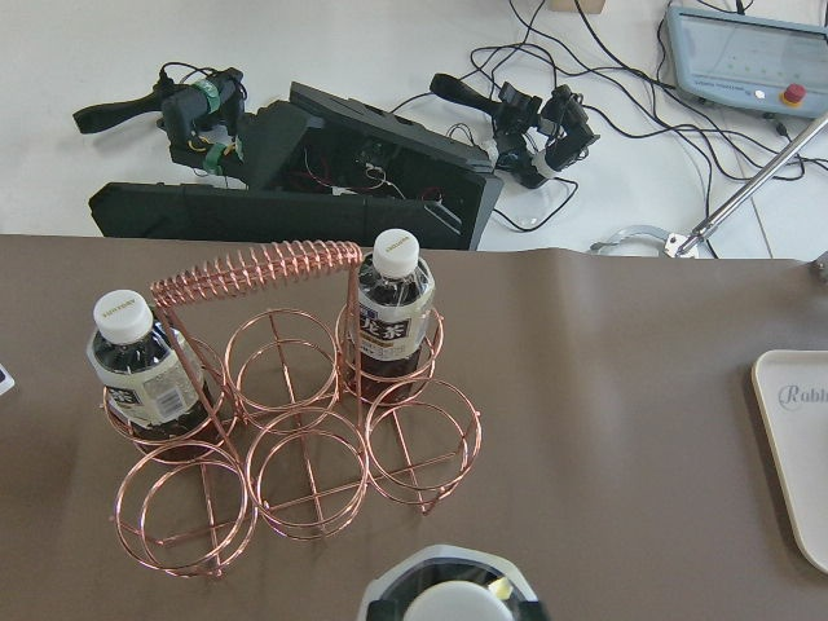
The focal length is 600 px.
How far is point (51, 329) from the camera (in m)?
0.58
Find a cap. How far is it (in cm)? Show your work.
Location: (122, 313)
Edges: (110, 292), (134, 340)
Size in pixels = √((134 − 110)² + (340 − 292)²) = 54 px
Physical size ≈ 3.3 cm
Depth = focal length × physical size / size in pixels = 600 × 3.3 / 54 = 36.7 cm
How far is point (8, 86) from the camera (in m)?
0.85
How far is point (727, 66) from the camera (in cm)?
97.7
